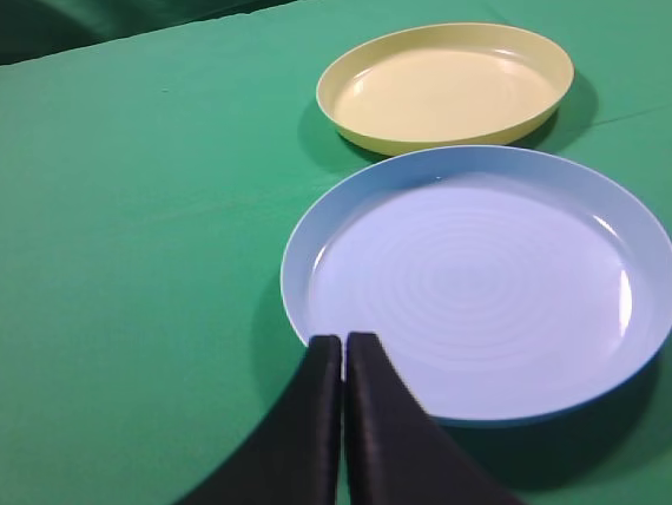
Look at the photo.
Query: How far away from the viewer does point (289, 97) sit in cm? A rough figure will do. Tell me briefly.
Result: Somewhere near 52 centimetres.
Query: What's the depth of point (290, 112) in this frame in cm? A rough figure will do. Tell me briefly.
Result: Around 50 centimetres.
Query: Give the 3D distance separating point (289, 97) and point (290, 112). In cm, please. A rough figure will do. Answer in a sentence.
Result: It's about 3 centimetres.
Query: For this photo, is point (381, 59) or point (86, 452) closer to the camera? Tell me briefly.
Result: Point (86, 452).
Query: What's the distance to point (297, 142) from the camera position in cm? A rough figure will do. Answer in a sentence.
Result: The camera is 46 centimetres from point (297, 142).
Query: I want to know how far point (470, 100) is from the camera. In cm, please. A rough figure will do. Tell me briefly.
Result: 46 centimetres.
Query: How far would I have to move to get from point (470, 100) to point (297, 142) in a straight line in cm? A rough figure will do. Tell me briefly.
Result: approx 14 centimetres
